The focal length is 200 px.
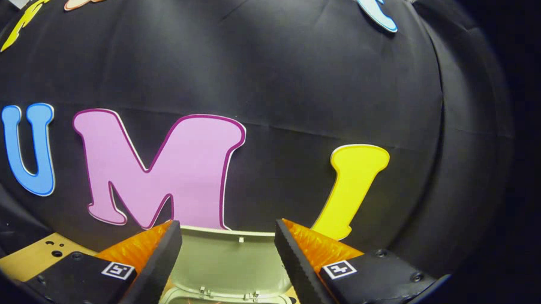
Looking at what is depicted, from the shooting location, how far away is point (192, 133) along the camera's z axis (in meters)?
0.29

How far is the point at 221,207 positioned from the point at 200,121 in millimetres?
186

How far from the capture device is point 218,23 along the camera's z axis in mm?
259

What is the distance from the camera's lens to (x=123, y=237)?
0.33 meters

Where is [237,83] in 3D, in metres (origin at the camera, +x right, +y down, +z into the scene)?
(-0.051, -0.129, 0.294)

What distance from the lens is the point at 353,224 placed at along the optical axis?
0.43m

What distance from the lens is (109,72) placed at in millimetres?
230

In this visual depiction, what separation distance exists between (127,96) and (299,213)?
0.42m

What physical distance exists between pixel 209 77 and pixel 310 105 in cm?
18.2

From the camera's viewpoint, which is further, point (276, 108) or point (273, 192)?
point (273, 192)

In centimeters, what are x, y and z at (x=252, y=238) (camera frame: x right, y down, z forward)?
(-1.5, 11.0, 19.5)

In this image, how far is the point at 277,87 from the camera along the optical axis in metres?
0.31

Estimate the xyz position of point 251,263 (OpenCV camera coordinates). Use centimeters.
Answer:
(-1.5, 16.2, 20.7)

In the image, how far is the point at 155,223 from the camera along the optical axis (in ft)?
1.07

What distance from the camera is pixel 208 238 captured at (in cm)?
19.0

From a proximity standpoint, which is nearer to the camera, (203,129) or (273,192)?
(203,129)

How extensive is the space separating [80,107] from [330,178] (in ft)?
1.73

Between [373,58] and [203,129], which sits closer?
[203,129]

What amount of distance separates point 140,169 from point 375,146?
469mm

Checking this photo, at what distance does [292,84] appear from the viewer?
311 mm

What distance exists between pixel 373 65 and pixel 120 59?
20.33 inches
